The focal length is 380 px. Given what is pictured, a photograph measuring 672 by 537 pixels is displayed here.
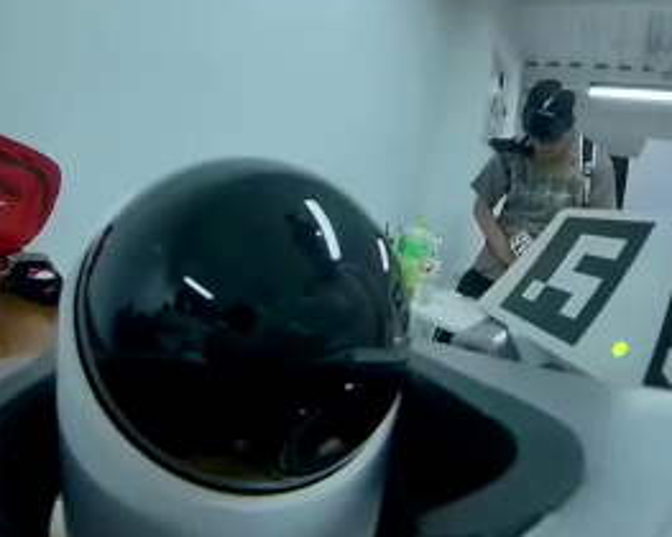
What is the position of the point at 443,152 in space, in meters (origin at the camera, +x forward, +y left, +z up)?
(2.288, -0.655, 0.659)

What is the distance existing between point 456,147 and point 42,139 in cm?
218.2

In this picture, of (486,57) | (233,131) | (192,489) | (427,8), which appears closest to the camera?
(192,489)

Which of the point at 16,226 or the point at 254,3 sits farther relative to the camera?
the point at 254,3

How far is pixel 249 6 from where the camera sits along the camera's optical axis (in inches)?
36.84

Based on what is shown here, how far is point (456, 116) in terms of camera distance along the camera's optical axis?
2265mm

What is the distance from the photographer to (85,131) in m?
0.687

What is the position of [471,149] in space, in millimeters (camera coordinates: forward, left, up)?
(2276, -823, 663)

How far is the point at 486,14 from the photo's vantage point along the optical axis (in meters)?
2.183

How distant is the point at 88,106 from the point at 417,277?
115.0cm

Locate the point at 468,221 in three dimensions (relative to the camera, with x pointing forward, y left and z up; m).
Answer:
(2.352, -0.787, 0.256)

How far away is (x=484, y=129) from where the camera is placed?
2313 mm

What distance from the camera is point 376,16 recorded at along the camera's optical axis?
4.851 ft

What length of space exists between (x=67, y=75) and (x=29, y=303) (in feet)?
1.627

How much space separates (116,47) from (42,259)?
0.511 meters

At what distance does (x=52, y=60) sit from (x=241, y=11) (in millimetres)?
580

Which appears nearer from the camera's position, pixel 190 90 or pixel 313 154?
pixel 190 90

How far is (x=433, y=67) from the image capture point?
202.9cm

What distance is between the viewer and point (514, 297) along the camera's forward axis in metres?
0.170

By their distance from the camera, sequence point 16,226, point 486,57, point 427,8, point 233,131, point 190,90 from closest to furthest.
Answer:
point 16,226 → point 190,90 → point 233,131 → point 427,8 → point 486,57

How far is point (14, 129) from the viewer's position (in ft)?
1.823

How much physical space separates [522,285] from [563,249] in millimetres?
22

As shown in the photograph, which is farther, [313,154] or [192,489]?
[313,154]
